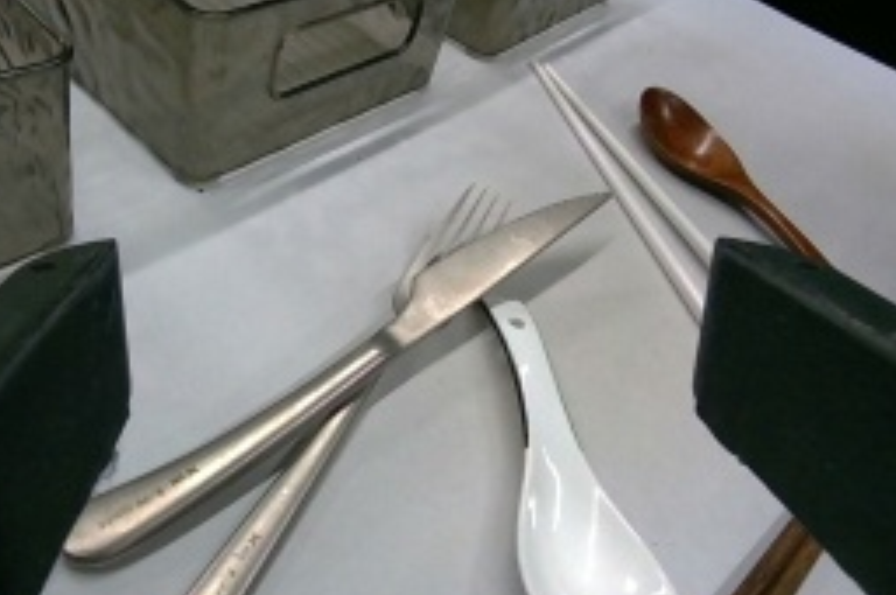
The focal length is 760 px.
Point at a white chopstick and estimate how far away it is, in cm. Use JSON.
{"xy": [596, 145], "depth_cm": 37.6}
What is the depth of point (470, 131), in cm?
36.3
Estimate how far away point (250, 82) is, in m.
0.282
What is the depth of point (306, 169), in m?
0.320
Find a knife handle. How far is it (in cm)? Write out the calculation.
Pixel: (124, 516)
Endpoints: (68, 558), (387, 331)
Apparent size = sqrt((387 - 68)**2 + (558 - 331)**2) = 392 px
Physical size ~ 11.3 cm
Depth = focal length * physical size / apparent size = 760 * 11.3 / 392 = 21.9 cm
